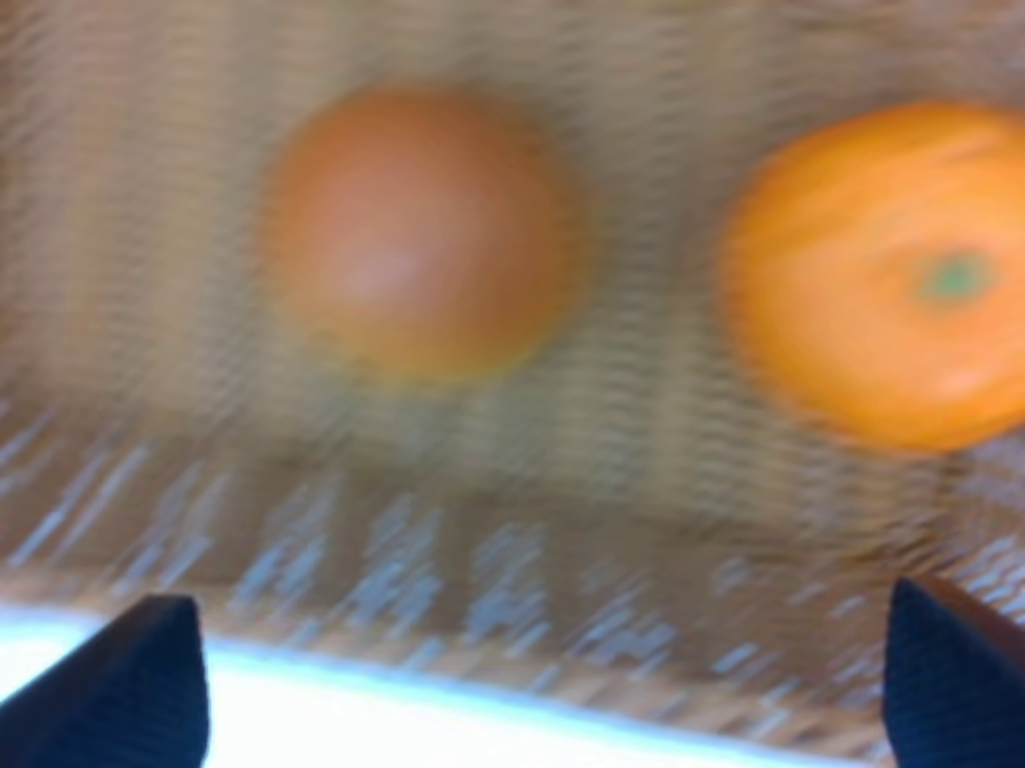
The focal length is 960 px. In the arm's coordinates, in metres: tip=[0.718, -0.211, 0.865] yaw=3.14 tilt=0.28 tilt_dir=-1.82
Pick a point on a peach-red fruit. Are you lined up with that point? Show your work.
Peach-red fruit: at (418, 232)
Where the gripper would land: (492, 445)
Error right in the image ≈ -0.017 m
Error up in the image ≈ 0.053 m
Image right, in the arm's axes = (cos(yaw), sin(yaw)) = (cos(3.14), sin(3.14)) = (-1.000, 0.002)
Image up, in the arm's axes = (-sin(yaw), cos(yaw)) = (-0.002, -1.000)
Move = error right · image right + error up · image up = -0.017 · (-1.000, 0.002) + 0.053 · (-0.002, -1.000) = (0.017, -0.053) m
Target = tip + move = (0.718, -0.211) + (0.017, -0.053) = (0.735, -0.264) m
Distance to move = √(0.017² + (-0.053)²) = 0.056 m
Lined up (within 0.02 m)? 0.056 ≥ 0.02, so no
